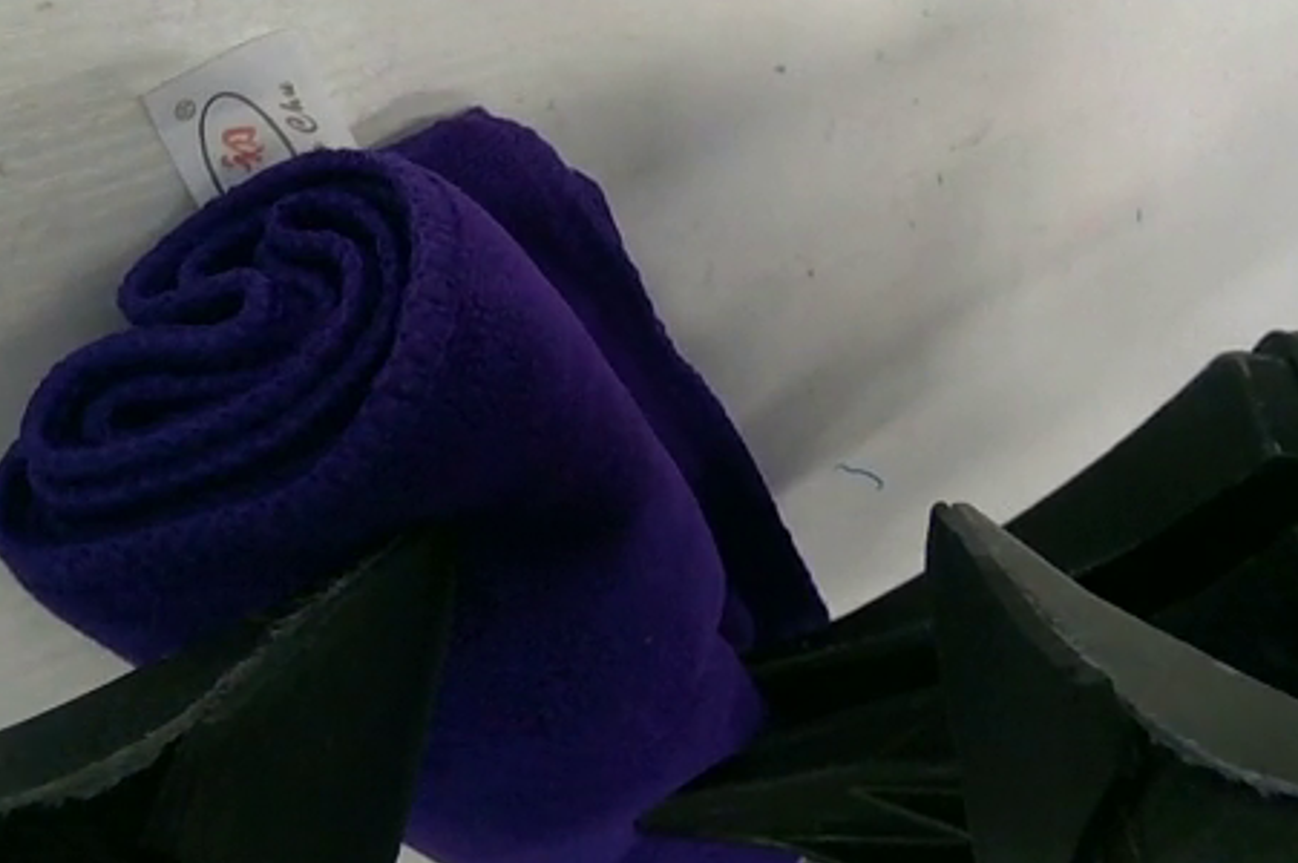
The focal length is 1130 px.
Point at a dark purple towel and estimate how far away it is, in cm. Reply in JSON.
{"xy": [404, 338], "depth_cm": 12.5}
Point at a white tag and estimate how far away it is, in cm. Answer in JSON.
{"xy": [237, 116], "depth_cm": 15.1}
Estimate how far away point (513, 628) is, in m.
0.15
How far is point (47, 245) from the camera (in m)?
0.14
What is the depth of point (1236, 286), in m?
0.43
